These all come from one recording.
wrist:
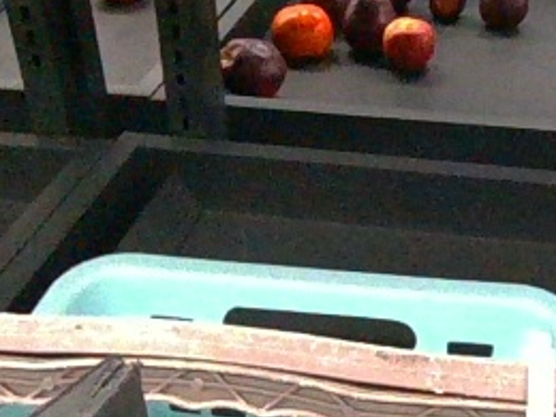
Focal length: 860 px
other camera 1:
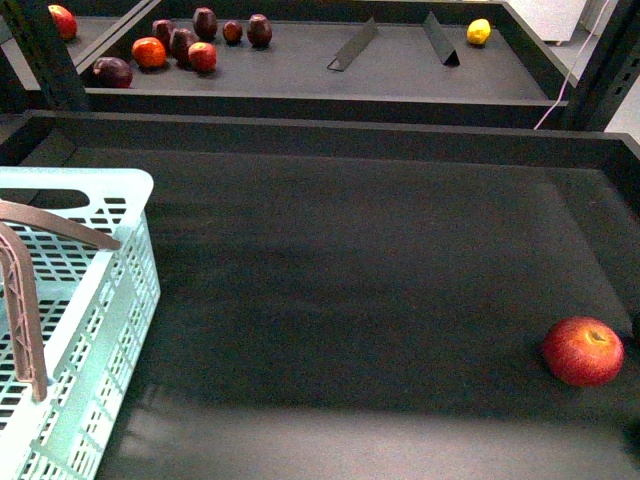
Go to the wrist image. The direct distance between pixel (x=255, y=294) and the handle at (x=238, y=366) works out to 22.1 centimeters.
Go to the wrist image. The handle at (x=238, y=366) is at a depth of 25.9 centimeters.
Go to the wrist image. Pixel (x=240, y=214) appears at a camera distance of 89.2 centimeters.
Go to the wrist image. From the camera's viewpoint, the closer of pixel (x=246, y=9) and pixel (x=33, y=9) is pixel (x=33, y=9).
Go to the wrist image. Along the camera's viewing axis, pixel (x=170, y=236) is 84.3 centimeters out.
